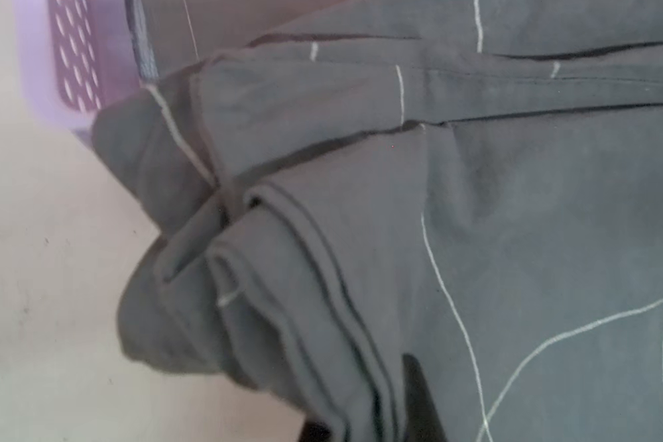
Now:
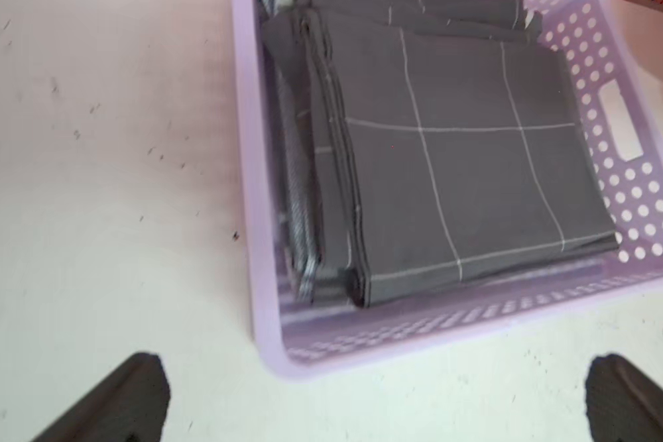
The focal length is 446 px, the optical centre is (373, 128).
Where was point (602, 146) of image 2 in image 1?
out of view
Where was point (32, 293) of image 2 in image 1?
out of view
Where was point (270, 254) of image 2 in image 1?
[43, 11]
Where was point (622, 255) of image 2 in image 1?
hidden
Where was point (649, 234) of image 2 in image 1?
hidden
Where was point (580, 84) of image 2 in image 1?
out of view
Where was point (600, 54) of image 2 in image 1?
out of view
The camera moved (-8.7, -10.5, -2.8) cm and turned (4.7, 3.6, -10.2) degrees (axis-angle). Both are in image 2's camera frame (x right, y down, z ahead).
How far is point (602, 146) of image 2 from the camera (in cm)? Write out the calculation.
Same point in image 1: out of view, so can't triangulate
Depth ≈ 40.0 cm
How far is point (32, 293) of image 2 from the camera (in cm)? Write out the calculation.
Same point in image 1: out of view, so can't triangulate
Depth ≈ 22.3 cm
